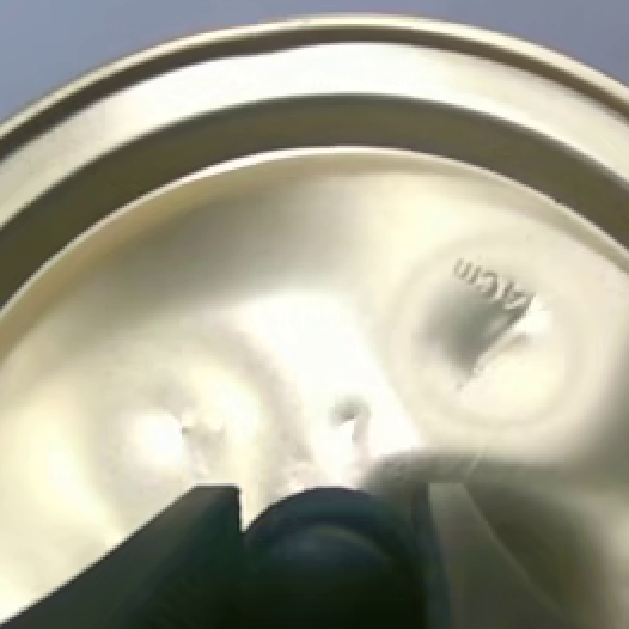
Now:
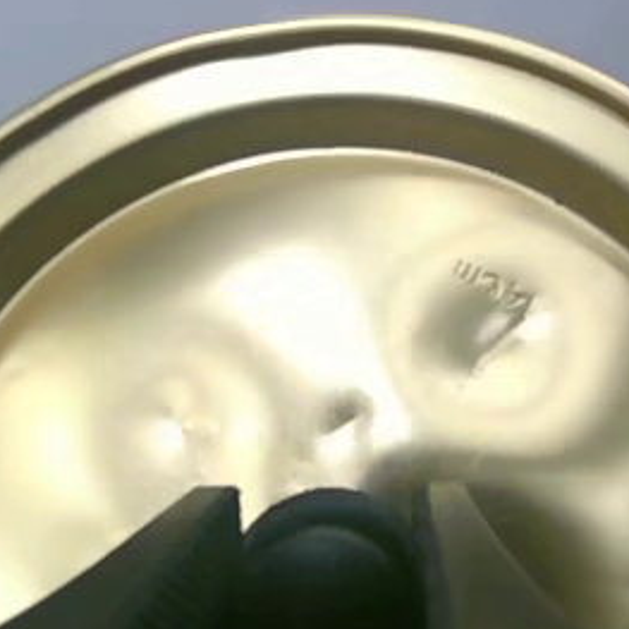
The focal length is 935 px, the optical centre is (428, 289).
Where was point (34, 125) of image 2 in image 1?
moved
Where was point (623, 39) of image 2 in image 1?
out of view
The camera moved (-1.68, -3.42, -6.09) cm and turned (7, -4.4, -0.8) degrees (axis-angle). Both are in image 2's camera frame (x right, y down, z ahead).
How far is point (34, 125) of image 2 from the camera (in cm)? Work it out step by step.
Match in image 1: it moved, so can't triangulate
Estimated depth ≈ 14.6 cm
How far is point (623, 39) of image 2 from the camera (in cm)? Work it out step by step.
Match in image 1: out of view, so can't triangulate
Estimated depth ≈ 49.4 cm
